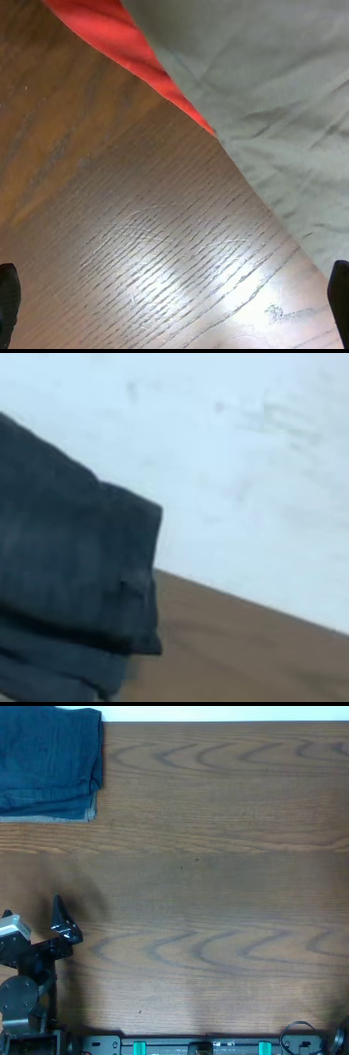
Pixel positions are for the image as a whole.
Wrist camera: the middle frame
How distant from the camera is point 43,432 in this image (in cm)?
57.8

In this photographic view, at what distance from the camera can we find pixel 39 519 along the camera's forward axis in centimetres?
47.2

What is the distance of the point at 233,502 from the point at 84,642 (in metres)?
0.23

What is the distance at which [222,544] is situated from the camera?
618mm

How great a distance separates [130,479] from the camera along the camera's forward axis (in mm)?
595

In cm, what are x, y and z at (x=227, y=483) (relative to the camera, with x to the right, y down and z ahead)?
(3.6, -3.3, 60.0)

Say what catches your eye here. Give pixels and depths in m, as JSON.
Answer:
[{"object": "white wall", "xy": [271, 396], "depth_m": 0.577}]

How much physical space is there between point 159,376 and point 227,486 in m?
0.10

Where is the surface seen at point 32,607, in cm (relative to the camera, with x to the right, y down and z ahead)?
(-7.7, 4.2, 39.1)

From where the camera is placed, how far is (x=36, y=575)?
0.40 m

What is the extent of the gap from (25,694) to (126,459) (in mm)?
267

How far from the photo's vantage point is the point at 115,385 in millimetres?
569

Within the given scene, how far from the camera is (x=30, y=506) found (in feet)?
1.60

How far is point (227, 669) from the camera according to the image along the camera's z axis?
521 mm

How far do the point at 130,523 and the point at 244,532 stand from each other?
0.388 ft
